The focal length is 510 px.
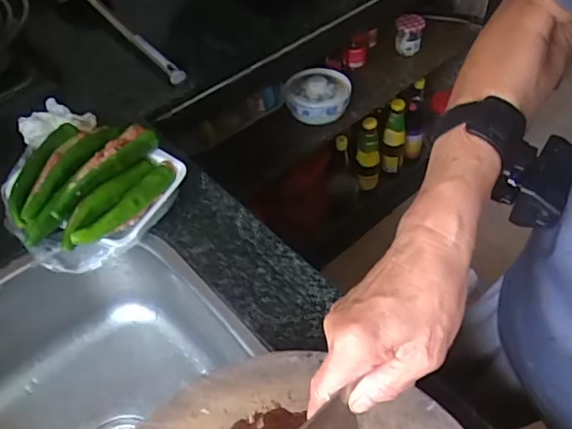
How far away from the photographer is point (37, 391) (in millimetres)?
625

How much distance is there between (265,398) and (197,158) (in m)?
0.78

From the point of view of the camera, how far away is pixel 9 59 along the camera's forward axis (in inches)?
29.96

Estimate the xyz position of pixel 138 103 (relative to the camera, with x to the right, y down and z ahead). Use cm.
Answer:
(-20.5, -15.4, 71.2)

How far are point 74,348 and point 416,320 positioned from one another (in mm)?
509

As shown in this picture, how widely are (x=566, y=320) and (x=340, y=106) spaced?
33.56 inches

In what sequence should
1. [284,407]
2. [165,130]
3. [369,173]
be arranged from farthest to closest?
[369,173] > [165,130] > [284,407]

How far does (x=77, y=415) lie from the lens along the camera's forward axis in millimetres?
610

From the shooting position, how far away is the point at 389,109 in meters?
1.39

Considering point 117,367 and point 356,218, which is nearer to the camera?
point 117,367

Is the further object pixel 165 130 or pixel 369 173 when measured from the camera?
pixel 369 173

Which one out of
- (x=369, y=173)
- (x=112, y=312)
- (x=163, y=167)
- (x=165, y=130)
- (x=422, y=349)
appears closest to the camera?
(x=422, y=349)

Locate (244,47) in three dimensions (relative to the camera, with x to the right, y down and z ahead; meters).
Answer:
(-0.067, -0.267, 0.816)

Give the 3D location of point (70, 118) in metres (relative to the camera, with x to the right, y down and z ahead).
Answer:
(-0.281, -0.126, 0.673)

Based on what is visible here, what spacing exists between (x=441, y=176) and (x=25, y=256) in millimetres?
457

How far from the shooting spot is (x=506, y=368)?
54.3 cm

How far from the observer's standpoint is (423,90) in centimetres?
142.1

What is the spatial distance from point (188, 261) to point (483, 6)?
1110 millimetres

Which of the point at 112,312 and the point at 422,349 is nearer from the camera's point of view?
the point at 422,349

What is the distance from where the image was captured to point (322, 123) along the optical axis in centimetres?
116.4

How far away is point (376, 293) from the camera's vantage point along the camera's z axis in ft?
0.97

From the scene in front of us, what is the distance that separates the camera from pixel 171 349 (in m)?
0.66

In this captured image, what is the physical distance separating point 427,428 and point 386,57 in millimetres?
1109
